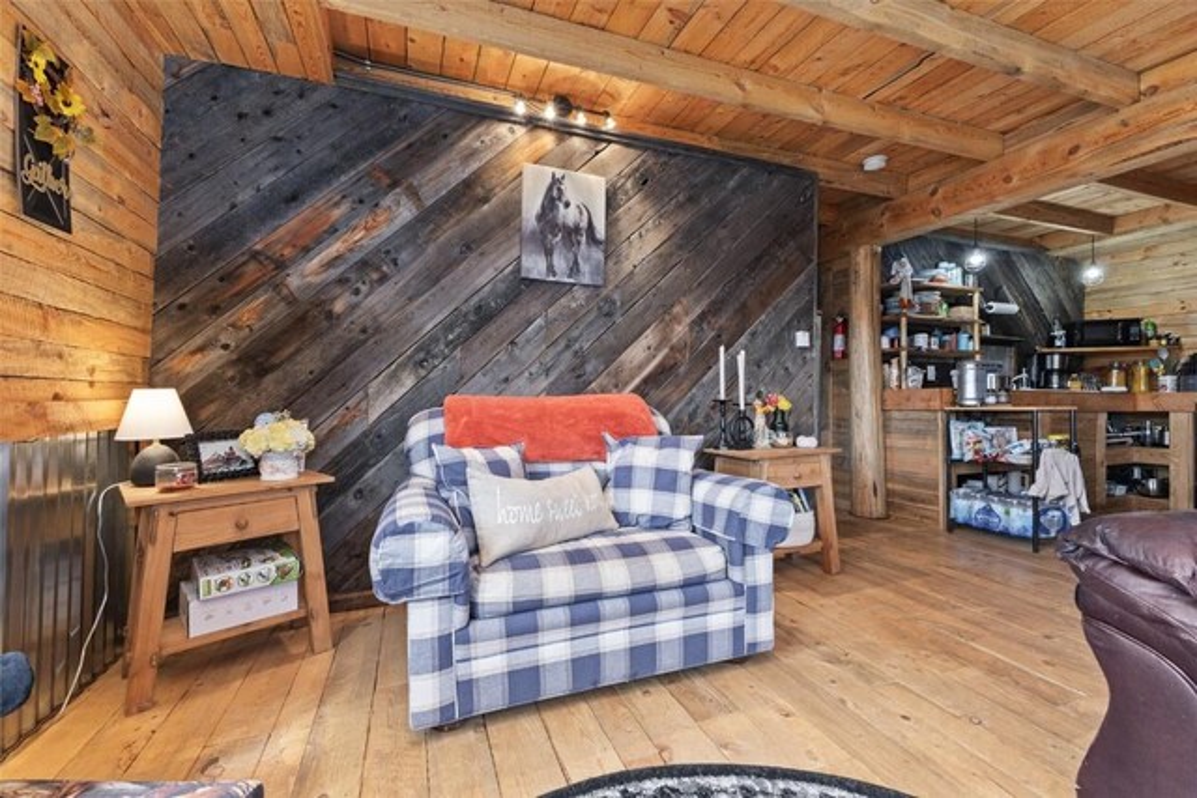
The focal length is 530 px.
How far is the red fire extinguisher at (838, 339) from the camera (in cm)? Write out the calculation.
Opposite edges: (840, 314), (838, 359)
Real size ≈ 36.4 cm
Size in pixels = √((840 − 838)² + (359 − 314)²) = 45 px
Depth = focal length × real size ÷ size in pixels = 530 × 36.4 ÷ 45 = 428.7 cm
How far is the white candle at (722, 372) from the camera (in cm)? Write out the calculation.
Opposite edges: (722, 344), (722, 400)
Real size ≈ 31.5 cm
Size in pixels = 400 − 344 = 56 px
Depth = focal length × real size ÷ size in pixels = 530 × 31.5 ÷ 56 = 298.1 cm
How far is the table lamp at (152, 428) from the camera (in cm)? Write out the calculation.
Opposite edges: (152, 387), (152, 486)
Real size ≈ 32.6 cm
Size in pixels = 486 − 387 = 99 px
Depth = focal length × real size ÷ size in pixels = 530 × 32.6 ÷ 99 = 174.5 cm
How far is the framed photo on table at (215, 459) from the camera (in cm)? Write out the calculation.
Opposite edges: (185, 459), (256, 460)
Real size ≈ 26.6 cm
Size in pixels = √((256 − 185)² + (460 − 459)²) = 71 px
Depth = focal length × real size ÷ size in pixels = 530 × 26.6 ÷ 71 = 198.6 cm
